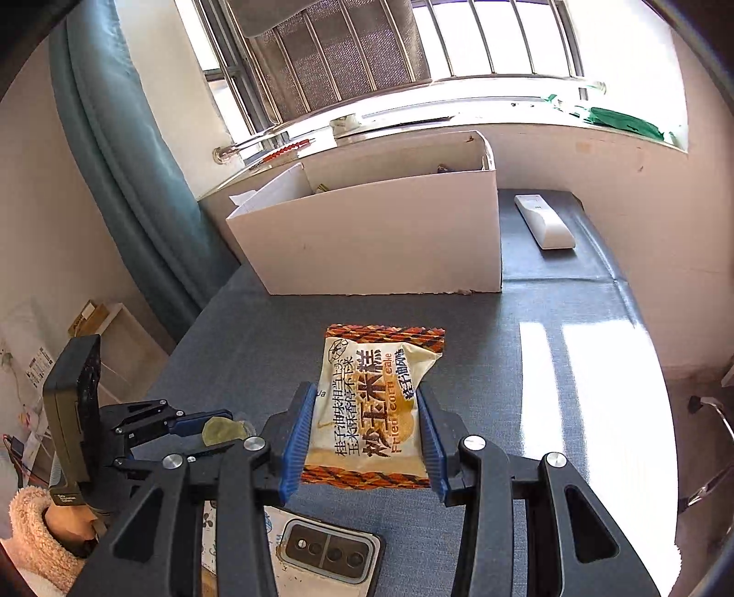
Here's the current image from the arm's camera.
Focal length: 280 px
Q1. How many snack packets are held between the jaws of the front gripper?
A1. There is one snack packet between the jaws.

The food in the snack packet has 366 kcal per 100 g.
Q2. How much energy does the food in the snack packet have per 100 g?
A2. 366 kcal

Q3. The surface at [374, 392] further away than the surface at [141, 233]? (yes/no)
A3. no

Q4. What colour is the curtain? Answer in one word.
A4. Blue

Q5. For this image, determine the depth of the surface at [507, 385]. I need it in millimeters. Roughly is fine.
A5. It's about 183mm away.

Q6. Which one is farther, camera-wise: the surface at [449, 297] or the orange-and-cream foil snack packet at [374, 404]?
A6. The surface at [449, 297].

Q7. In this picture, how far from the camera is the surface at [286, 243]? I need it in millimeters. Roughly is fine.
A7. 286mm from the camera.

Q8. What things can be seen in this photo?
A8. A snack packet held in a gripper, a phone, an open box, a table, a curtain and a barred window are in view.

